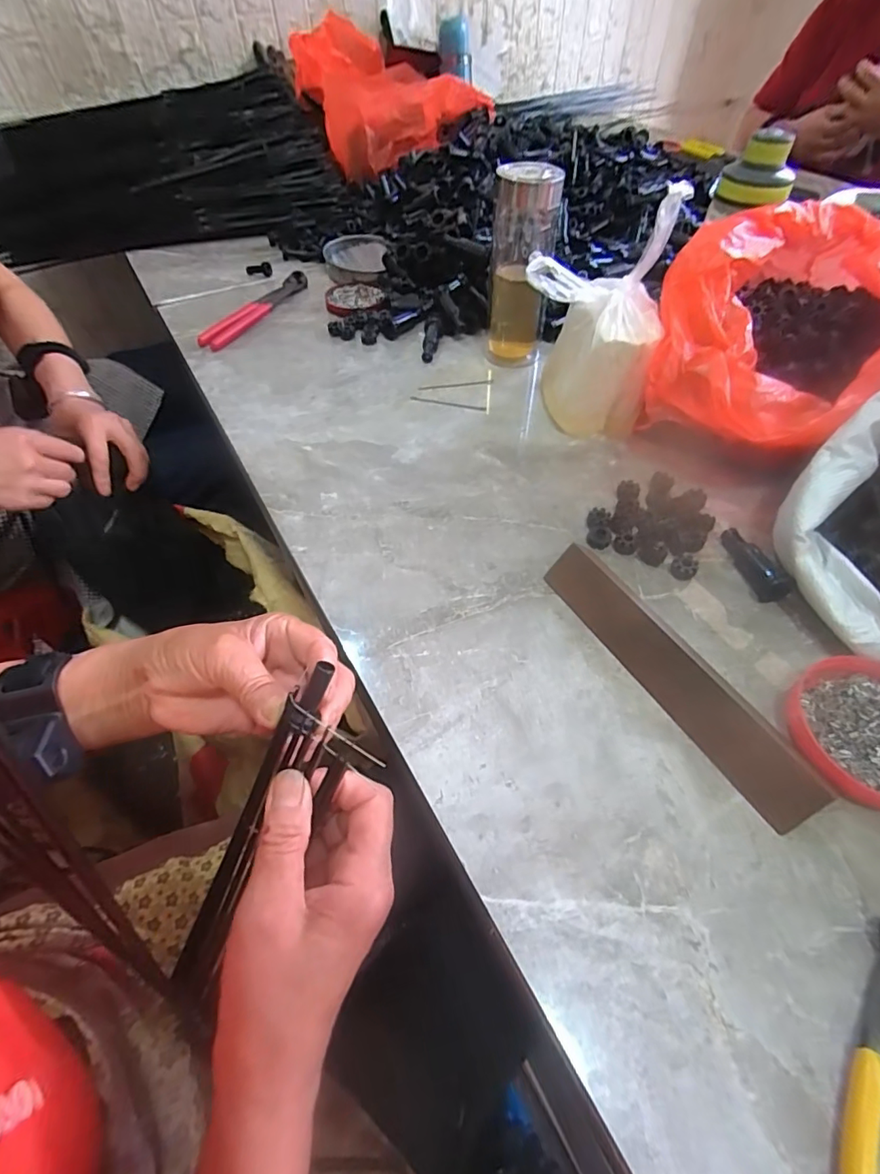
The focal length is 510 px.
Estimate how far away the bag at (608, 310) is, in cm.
47.5
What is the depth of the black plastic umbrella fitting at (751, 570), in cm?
39.9
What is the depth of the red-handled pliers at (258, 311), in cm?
67.6
